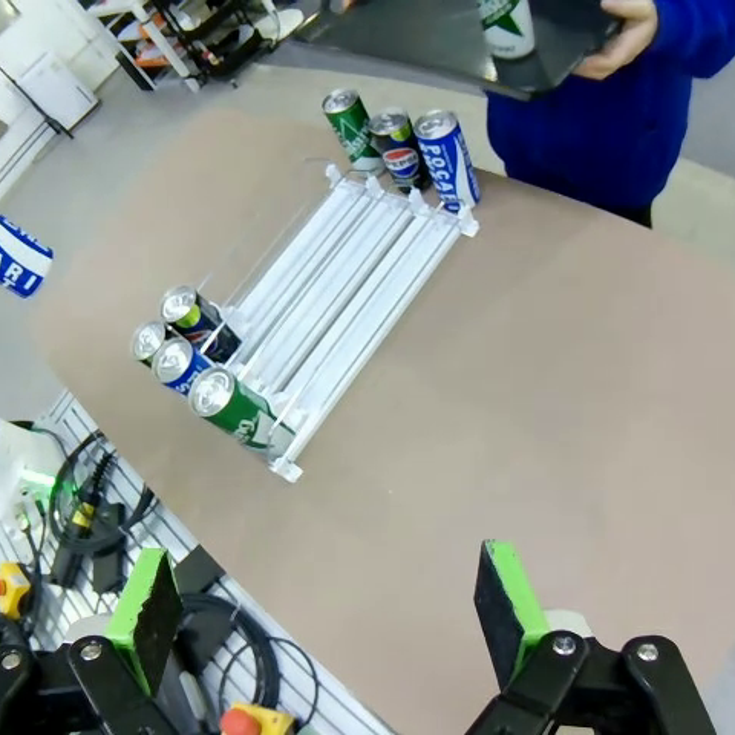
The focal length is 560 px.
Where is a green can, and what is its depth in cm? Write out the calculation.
Location: (221, 398)
Edges: (229, 433), (255, 392)
Size in pixels = √((255 - 229)² + (433 - 392)²) = 49 px
Actual size ≈ 4.8 cm
Distance = focal length × actual size / size in pixels = 560 × 4.8 / 49 = 54.9 cm
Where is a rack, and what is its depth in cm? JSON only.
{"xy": [323, 297], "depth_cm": 69.2}
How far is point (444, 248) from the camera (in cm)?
65.2
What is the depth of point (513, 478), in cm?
51.8
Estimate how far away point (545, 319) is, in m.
0.571
